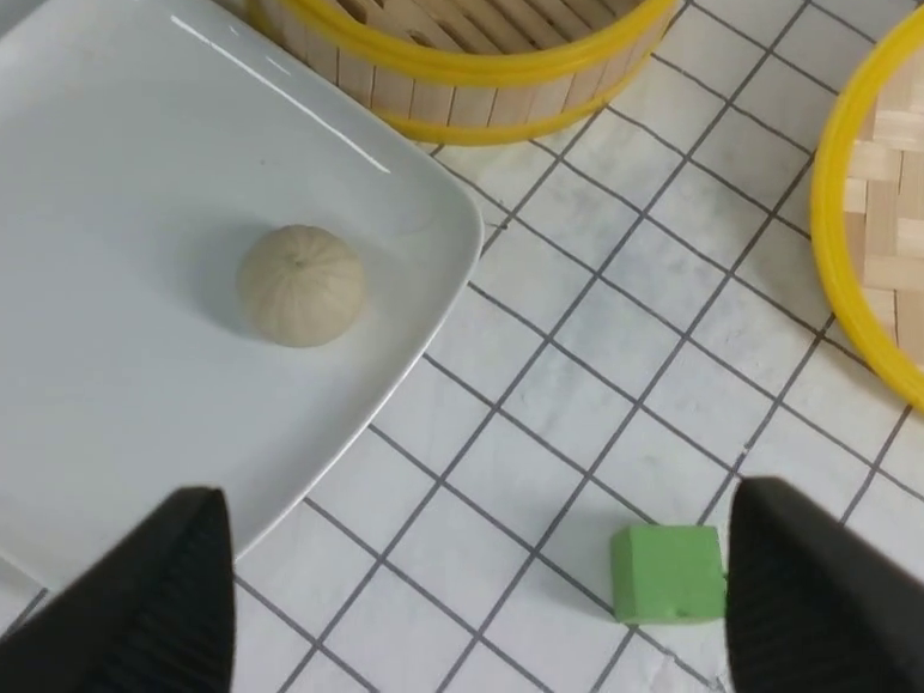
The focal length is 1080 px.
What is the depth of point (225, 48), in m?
0.513
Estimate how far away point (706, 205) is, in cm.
51.3
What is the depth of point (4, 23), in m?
0.522
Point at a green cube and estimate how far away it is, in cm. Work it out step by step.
Location: (667, 557)
Opposite edges: (667, 527), (669, 623)
Size in pixels = √((669 - 667)² + (623 - 527)²) = 96 px
True size ≈ 3.4 cm
Depth = focal length · true size / size in pixels = 1080 · 3.4 / 96 = 38.2 cm
